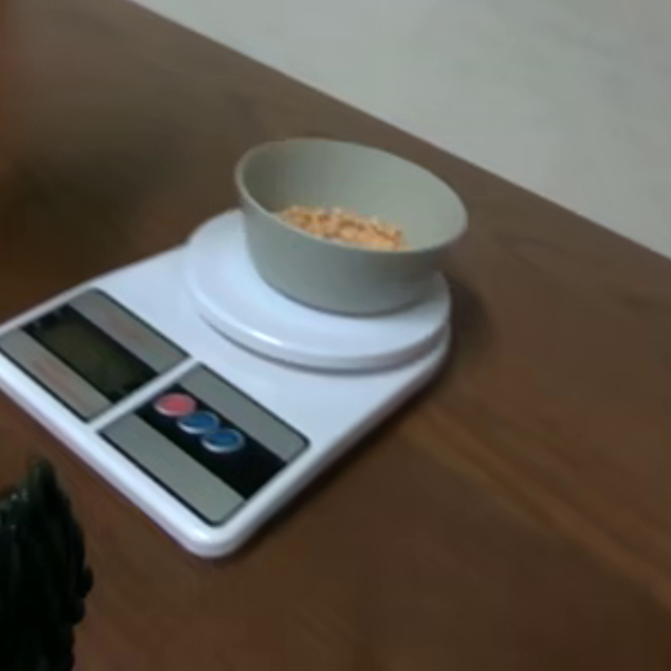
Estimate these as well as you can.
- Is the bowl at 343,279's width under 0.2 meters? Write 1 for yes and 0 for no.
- 1
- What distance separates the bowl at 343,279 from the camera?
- 34.7 centimeters, roughly.
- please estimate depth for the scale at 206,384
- I'd estimate 32.8 centimeters.
